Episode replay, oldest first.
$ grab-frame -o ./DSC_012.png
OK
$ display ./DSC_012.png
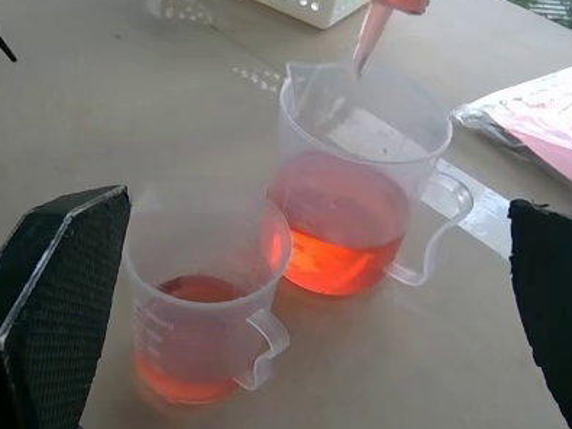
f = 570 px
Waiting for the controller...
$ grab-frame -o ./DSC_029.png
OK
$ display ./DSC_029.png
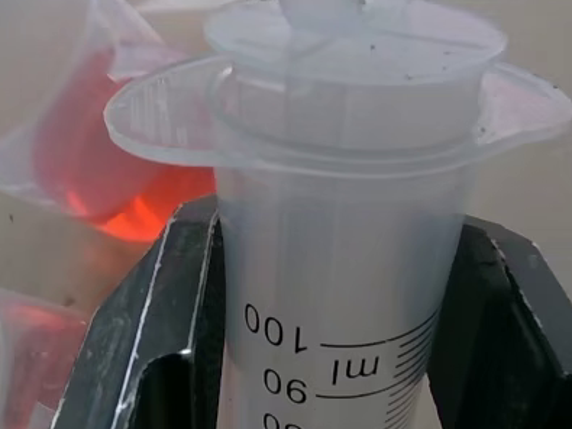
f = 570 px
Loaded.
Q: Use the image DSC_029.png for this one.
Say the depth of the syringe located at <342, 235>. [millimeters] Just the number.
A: 67
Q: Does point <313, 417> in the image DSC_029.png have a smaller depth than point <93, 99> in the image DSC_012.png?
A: yes
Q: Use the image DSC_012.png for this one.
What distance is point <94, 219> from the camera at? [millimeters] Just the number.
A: 84
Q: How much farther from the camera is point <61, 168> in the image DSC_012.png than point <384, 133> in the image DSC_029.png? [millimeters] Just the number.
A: 310
